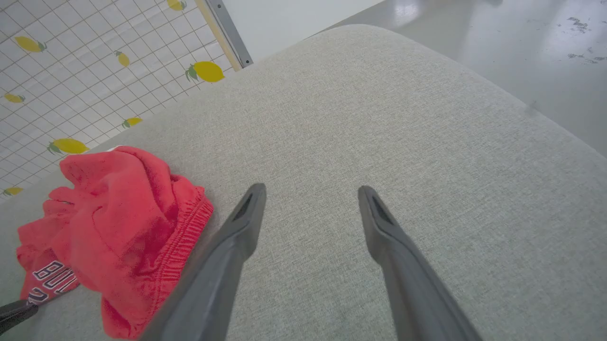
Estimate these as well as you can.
(1) Find the distance between the garment seen at <119, 227> and pixel <116, 266>. Give it in m. No need to be exact.
Solution: 0.03 m
(2) From where this photo was taken, how far away is the garment seen at <119, 227> in m? No need to be exact.
Solution: 0.17 m
(3) Please tell me the depth of pixel <295, 135> as seen from the camera. Give it in m. No need to be exact.
Solution: 0.25 m
(4) How far would I have to move to get from pixel <146, 23> to pixel <512, 187> in a straight line in m? No need to be exact.
Solution: 0.91 m
(5) Which is farther from the spot the photo was taken from, pixel <116, 266> or pixel <247, 19>?
Solution: Pixel <247, 19>
(6) From pixel <295, 135>, how far is pixel <484, 107> in m? No need to be exact.
Solution: 0.19 m
